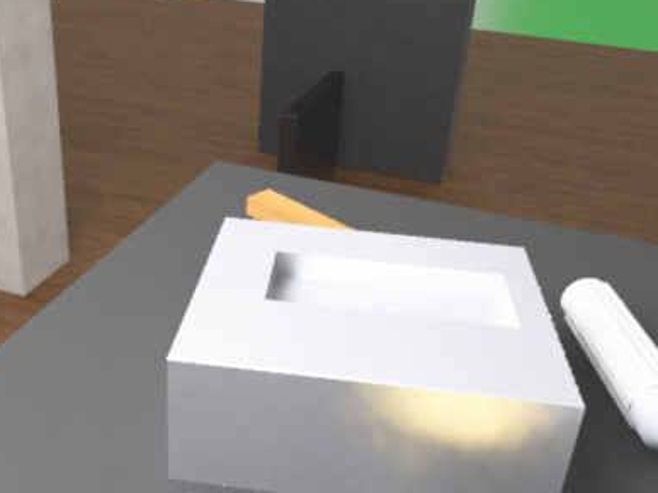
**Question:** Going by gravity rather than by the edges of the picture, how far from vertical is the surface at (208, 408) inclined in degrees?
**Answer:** 0°

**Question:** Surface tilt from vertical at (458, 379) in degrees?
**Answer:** 90°

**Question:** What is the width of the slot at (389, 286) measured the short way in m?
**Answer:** 0.026m

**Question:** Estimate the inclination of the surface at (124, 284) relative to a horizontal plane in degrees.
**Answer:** 0°

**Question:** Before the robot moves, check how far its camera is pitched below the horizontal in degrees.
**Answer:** 29°

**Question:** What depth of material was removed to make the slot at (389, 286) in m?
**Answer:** 0.008m

